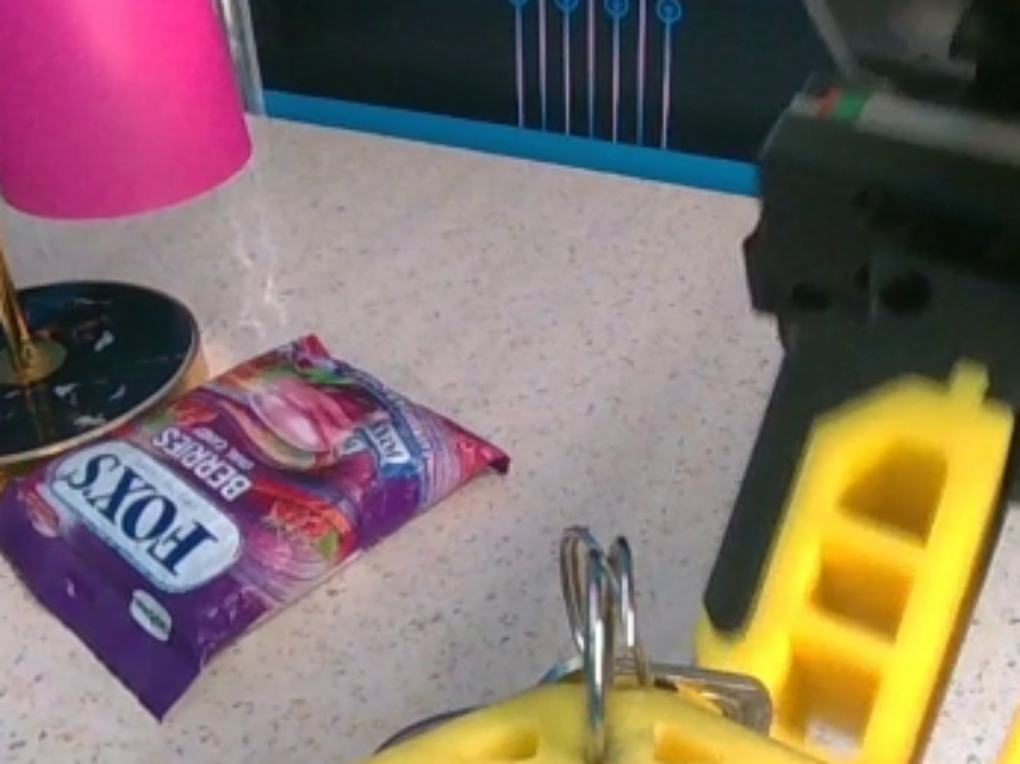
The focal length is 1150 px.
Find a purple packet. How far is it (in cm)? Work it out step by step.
Location: (243, 497)
Edges: (59, 618), (385, 384)
Size in the image = sqrt((385 - 59)^2 + (618 - 384)^2) = 401 px
Physical size: about 15.2 cm
Distance = focal length * physical size / size in the image = 1150 * 15.2 / 401 = 43.6 cm
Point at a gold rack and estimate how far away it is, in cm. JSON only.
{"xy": [25, 390], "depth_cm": 49.9}
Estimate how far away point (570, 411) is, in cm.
51.4
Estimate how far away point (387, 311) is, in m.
0.592
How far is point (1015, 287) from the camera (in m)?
0.129
